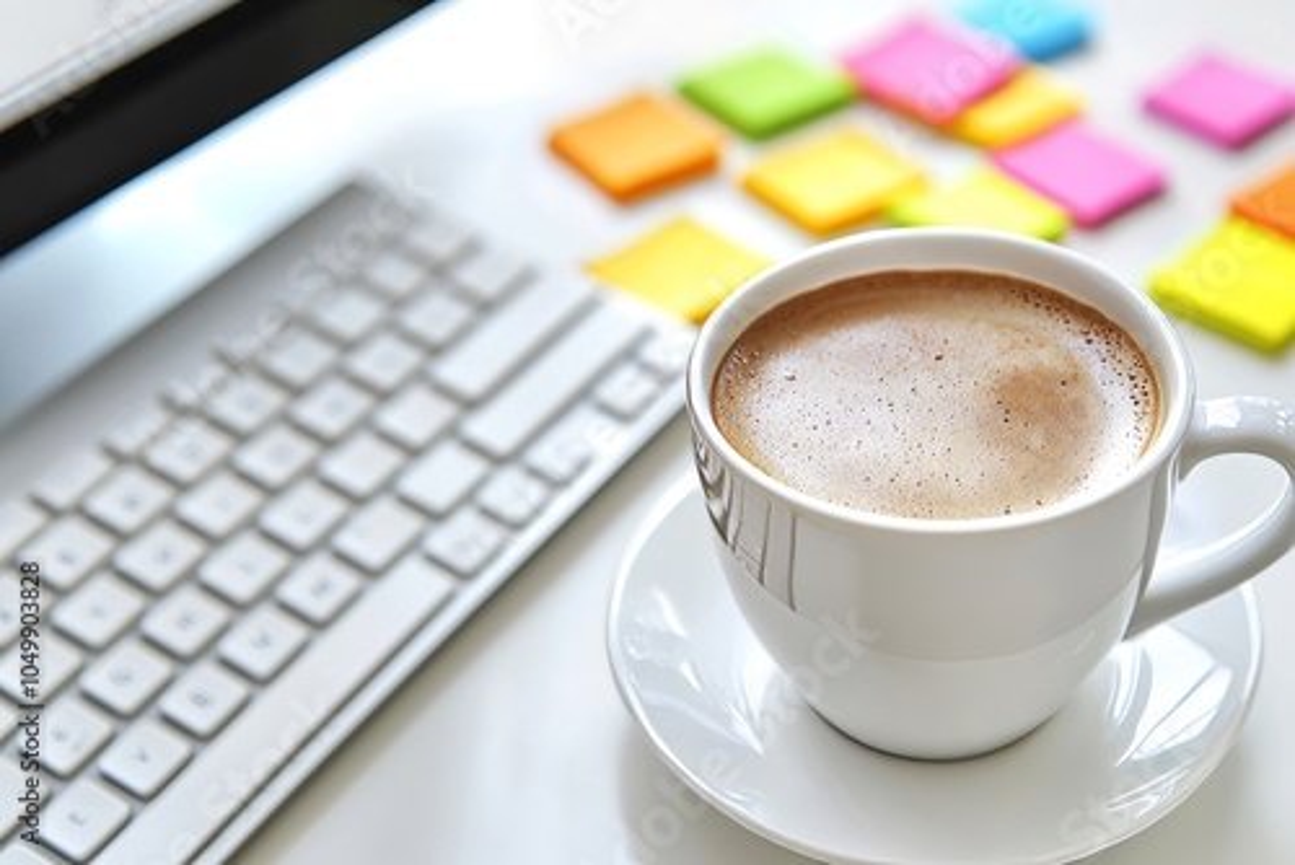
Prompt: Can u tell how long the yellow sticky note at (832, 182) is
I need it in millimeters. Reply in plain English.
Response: The true length of the yellow sticky note at (832, 182), not its pixel size, is 46 mm.

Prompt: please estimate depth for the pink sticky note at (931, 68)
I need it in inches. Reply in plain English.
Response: From the viewpoint of this photo, the pink sticky note at (931, 68) is 28.1 in away.

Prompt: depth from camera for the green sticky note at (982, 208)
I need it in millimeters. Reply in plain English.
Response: The camera sees the green sticky note at (982, 208) at a depth of 666 mm.

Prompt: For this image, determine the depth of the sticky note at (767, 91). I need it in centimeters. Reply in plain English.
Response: The sticky note at (767, 91) sits 71.2 cm from the camera.

